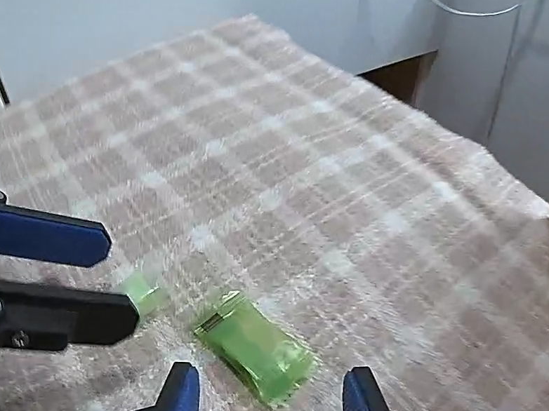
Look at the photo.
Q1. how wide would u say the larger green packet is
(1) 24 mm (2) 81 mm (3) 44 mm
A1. 1

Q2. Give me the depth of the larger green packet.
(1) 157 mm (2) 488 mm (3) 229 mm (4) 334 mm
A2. 1

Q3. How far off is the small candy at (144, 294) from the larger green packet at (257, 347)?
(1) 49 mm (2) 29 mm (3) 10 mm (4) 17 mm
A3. 1

